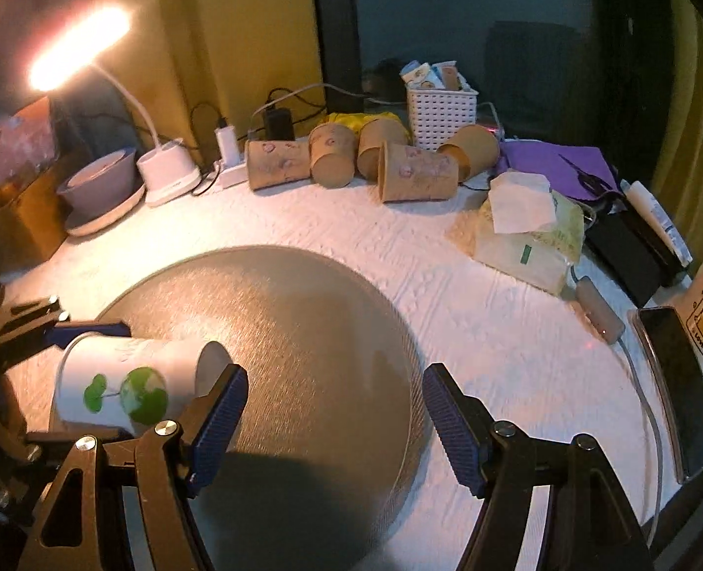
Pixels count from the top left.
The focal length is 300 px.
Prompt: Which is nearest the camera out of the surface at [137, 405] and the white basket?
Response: the surface at [137, 405]

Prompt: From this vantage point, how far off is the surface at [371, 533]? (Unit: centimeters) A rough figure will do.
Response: 12 cm

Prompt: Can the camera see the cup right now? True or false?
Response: true

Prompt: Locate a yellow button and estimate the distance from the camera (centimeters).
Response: I'd need a view that shows the yellow button, and this one doesn't.

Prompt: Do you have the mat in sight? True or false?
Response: true

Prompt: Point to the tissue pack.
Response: [527, 231]

